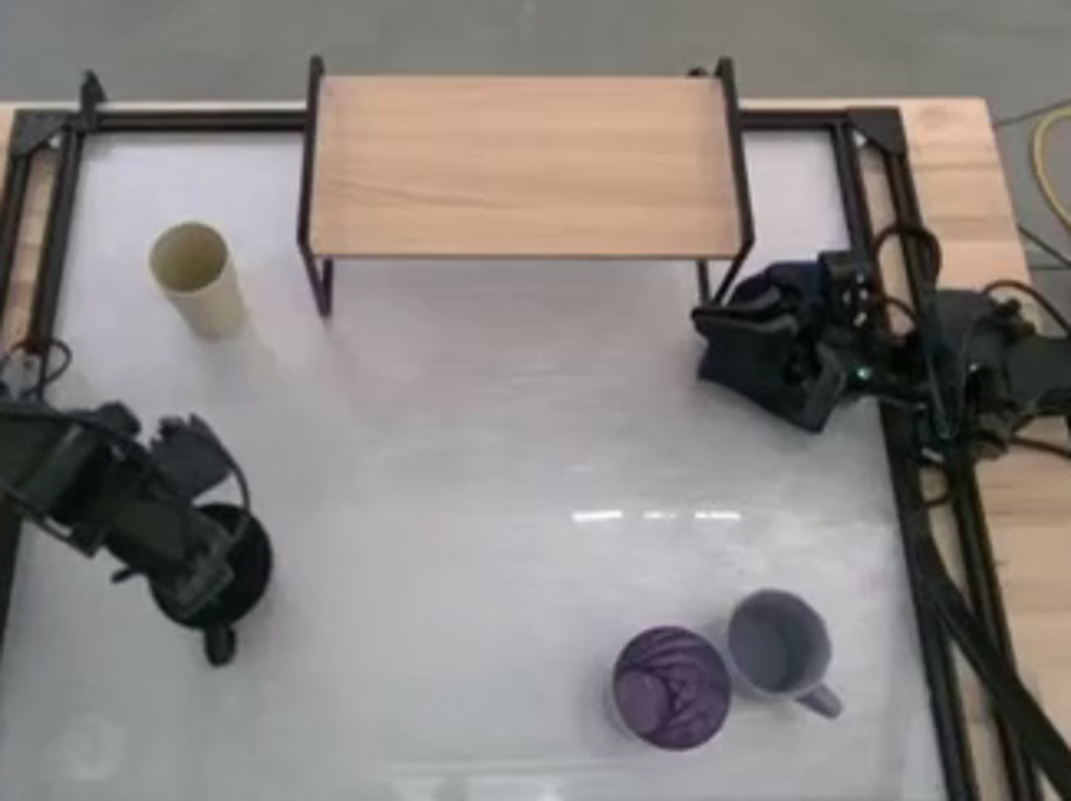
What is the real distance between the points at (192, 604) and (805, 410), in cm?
49.2
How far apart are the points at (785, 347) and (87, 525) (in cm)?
53.1
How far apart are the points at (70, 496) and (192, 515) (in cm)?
9.0
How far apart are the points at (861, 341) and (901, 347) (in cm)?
3.8
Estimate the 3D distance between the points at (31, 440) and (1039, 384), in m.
0.756
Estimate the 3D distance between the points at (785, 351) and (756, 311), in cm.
6.0
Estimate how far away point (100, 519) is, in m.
0.717
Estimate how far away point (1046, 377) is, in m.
0.828
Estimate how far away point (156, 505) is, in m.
0.740
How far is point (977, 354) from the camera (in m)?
0.758
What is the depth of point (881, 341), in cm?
82.7
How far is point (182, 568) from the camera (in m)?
0.718
